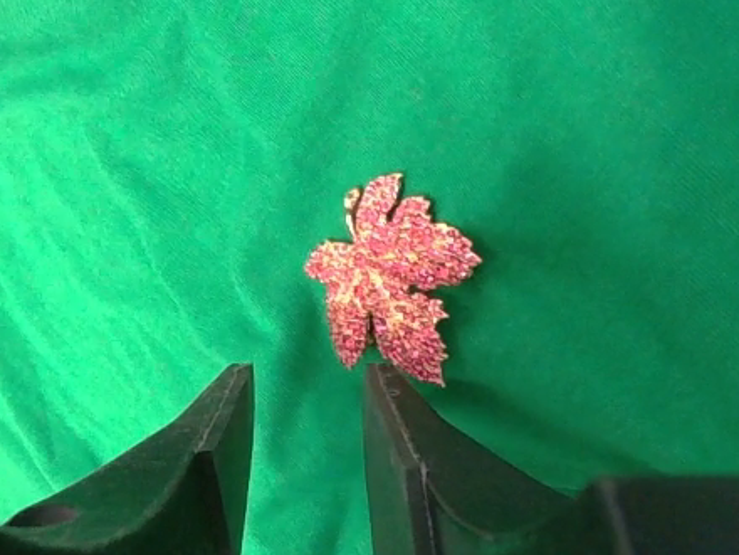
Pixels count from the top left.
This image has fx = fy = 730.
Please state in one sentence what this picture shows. The picture shows a glittery reddish leaf-shaped ornament lying on green fabric, with two dark gripper fingers in the foreground.
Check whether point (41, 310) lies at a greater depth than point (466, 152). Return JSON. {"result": true}
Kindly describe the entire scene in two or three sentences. A single leaf-shaped item with a sparkling red and golden surface rests on a green cloth near the centre of the view. The cloth fills the background and has gentle folds and shaded areas. Two dark gripper fingers extend upward from the bottom edge.
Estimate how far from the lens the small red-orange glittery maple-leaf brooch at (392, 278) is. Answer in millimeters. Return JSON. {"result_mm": 150}
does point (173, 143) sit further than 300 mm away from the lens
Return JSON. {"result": false}
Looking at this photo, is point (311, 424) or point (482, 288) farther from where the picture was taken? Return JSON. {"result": "point (311, 424)"}
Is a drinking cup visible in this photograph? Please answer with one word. No
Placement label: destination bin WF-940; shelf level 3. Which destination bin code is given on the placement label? Bin WF-940
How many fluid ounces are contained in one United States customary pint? One United States customary pint contains 16 fluid ounces.
